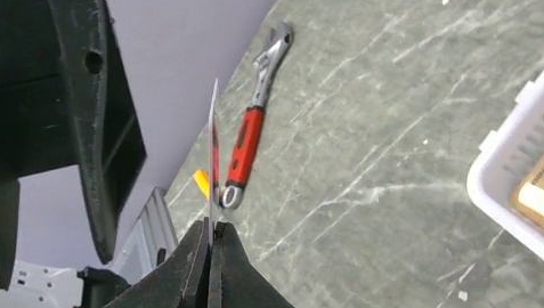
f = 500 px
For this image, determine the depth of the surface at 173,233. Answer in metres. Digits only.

0.740

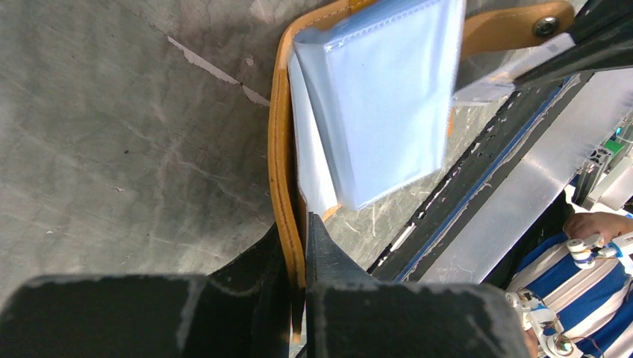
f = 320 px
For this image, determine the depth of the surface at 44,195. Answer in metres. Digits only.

0.091

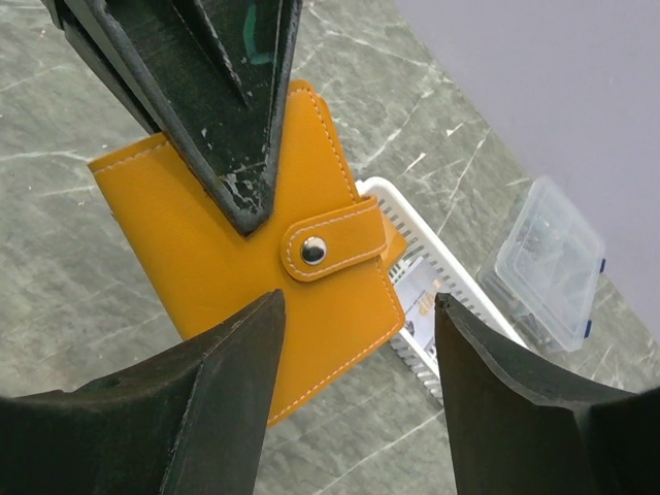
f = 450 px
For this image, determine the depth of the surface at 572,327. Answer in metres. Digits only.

0.475

